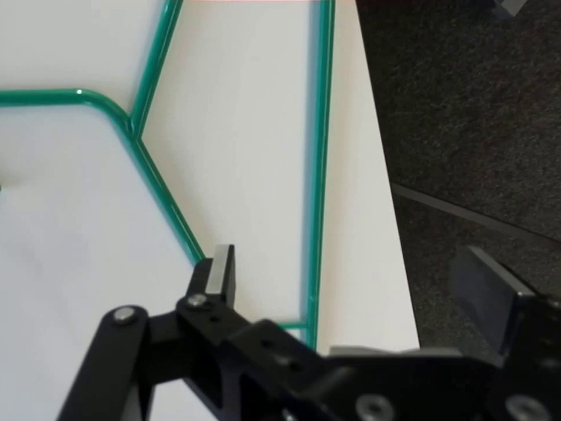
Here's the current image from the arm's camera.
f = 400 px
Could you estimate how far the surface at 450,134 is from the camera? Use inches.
Maybe 42.7 inches.
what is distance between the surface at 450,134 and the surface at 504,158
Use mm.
They're about 183 millimetres apart.
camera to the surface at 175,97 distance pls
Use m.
Maybe 0.241 metres.
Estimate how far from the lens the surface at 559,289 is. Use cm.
The camera is 132.7 centimetres from the surface at 559,289.
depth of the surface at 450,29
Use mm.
That's 988 millimetres.
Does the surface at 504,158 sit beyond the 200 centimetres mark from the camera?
No
